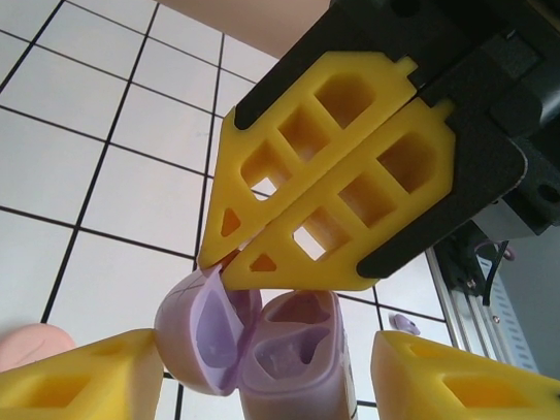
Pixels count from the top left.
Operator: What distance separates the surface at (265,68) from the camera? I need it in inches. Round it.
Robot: approximately 24 in
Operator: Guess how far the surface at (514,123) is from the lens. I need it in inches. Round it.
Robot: approximately 3 in
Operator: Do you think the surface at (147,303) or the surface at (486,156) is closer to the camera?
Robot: the surface at (486,156)
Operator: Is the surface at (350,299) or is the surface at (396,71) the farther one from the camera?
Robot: the surface at (350,299)
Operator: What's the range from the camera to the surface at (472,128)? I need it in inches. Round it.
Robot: approximately 3 in
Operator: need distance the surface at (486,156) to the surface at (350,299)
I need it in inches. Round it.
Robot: approximately 14 in
